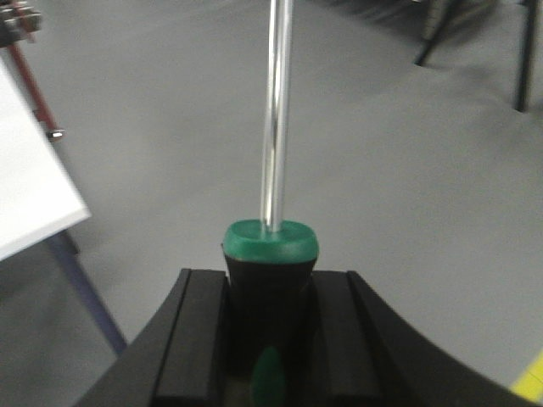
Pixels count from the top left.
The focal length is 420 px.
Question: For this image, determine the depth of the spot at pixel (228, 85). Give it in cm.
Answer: Roughly 219 cm from the viewpoint.

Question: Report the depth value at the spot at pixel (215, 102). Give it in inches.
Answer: 83 in, roughly.

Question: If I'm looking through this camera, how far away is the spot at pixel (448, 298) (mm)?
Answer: The camera is 1334 mm from the spot at pixel (448, 298).

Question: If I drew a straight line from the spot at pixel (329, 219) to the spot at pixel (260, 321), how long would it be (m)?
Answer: 1.49 m

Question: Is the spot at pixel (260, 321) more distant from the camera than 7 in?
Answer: no

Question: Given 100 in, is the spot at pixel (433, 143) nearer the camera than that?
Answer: yes

